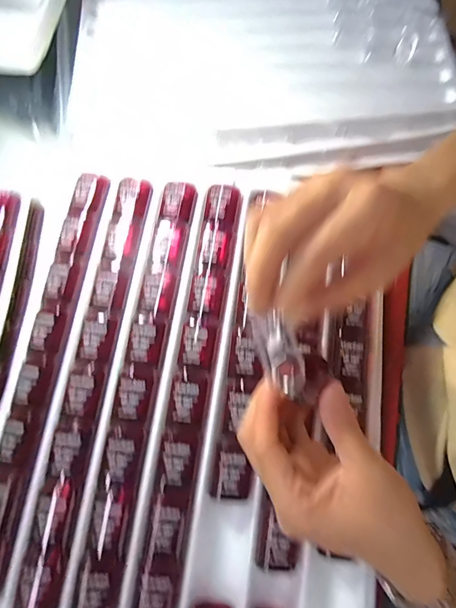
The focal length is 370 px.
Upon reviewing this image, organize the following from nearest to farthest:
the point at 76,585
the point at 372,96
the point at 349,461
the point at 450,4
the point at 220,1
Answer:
1. the point at 349,461
2. the point at 76,585
3. the point at 372,96
4. the point at 220,1
5. the point at 450,4

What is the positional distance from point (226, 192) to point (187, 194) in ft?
0.12

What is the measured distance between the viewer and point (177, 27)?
38.4 cm

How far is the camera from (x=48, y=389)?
32.0cm

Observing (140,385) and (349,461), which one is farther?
(140,385)

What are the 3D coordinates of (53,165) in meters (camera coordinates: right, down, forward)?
(-0.189, -0.155, 0.416)

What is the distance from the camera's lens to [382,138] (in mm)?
362

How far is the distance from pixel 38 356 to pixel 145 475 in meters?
0.13

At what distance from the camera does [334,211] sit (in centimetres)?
15.9

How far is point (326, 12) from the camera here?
0.37 metres

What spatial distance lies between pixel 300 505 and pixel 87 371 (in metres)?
0.20

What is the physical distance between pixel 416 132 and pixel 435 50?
93mm

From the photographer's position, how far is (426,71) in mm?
342

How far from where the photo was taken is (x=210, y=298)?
12.26 inches

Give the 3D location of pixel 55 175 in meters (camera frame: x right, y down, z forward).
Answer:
(-0.186, -0.144, 0.416)

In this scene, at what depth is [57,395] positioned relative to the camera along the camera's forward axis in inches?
12.47

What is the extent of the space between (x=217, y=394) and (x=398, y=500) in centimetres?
14.6

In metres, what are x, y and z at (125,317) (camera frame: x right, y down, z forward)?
(-0.083, 0.009, 0.320)

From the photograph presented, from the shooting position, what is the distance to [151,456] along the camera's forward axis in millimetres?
298

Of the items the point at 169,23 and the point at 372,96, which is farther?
the point at 169,23

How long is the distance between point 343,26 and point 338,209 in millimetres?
334

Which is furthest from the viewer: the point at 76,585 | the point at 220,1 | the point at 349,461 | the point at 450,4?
the point at 450,4
